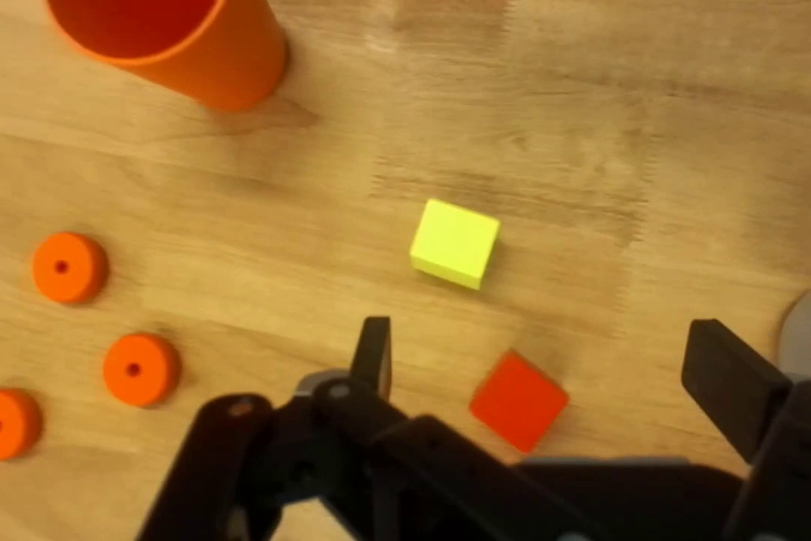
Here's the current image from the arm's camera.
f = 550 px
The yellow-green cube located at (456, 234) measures 0.03 m across.
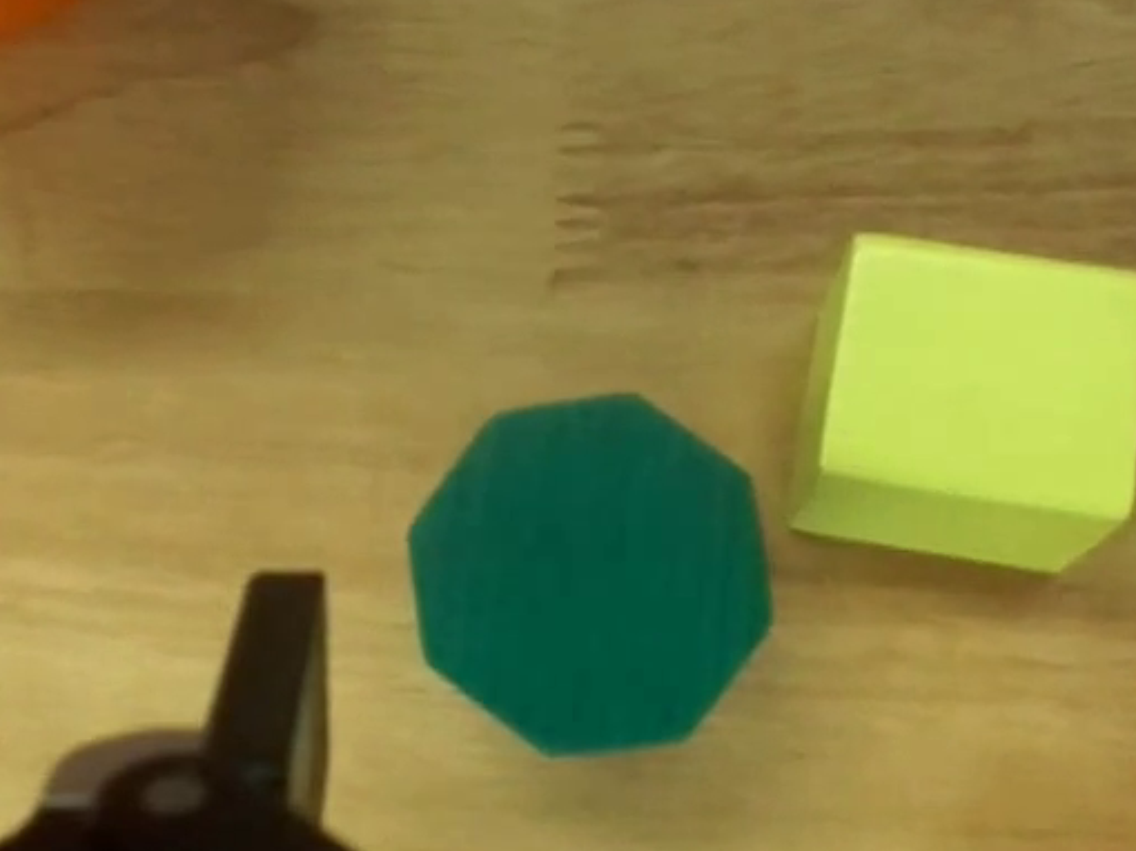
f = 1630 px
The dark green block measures 0.04 m across.
